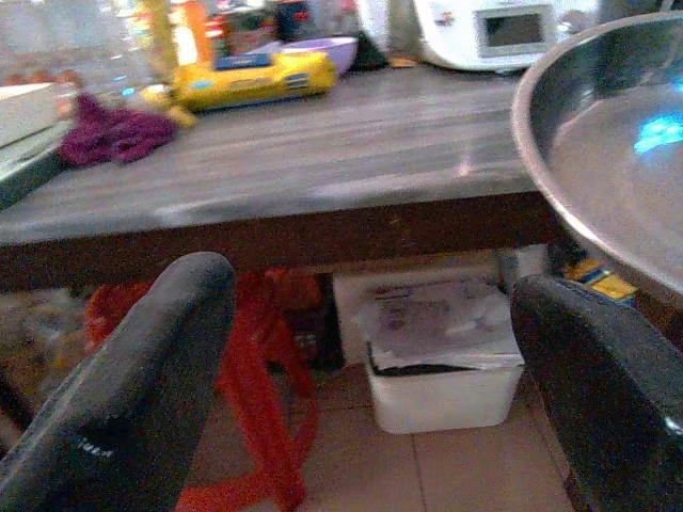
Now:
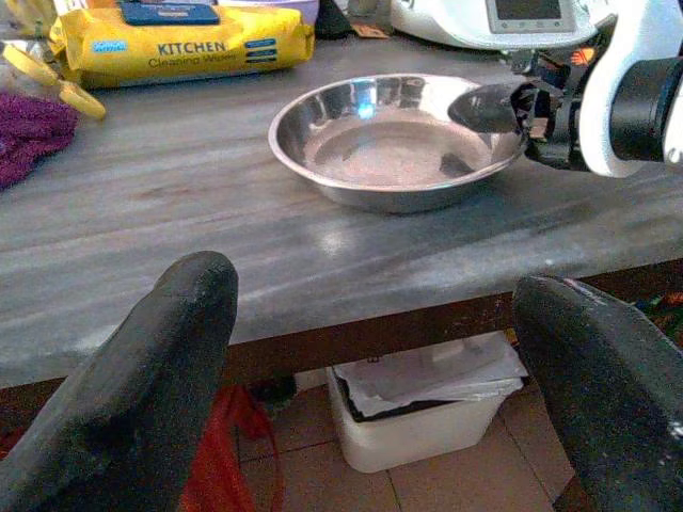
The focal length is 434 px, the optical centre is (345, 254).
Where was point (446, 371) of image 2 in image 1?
[455, 341]
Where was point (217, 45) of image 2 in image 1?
[267, 79]
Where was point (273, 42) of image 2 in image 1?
[307, 75]
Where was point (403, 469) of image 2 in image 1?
[426, 434]
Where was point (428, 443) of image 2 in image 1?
[449, 413]
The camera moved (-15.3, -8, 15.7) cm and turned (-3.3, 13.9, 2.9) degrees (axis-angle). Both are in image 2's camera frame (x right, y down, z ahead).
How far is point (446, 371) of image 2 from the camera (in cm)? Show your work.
Match in image 1: (455, 341)
Lens distortion: small
Without the rotation = (455, 341) rotated by (3.3, -13.9, -2.9) degrees = (350, 310)
Shift in x = 350 - 446 = -96 px
Pixels from centre = 350 - 345 = 5 px
Depth = (focal length * move right - pixels from centre * move ahead) / shift = (434 * (-15.3) - 5 * 15.7) / (-96) = (-6640.2 - 78.5) / (-96) = -6718.7 / (-96) = 70.0 cm
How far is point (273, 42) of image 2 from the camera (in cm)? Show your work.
Match in image 1: (307, 75)
Lens distortion: small
Without the rotation = (307, 75) rotated by (3.3, -13.9, -2.9) degrees = (183, 39)
Shift in x = 183 - 273 = -90 px
Pixels from centre = 183 - 345 = -162 px
Depth = (focal length * move right - pixels from centre * move ahead) / shift = (434 * (-15.3) - (-162) * 15.7) / (-90) = (-6640.2 - (-2543.4)) / (-90) = -4096.8 / (-90) = 45.5 cm
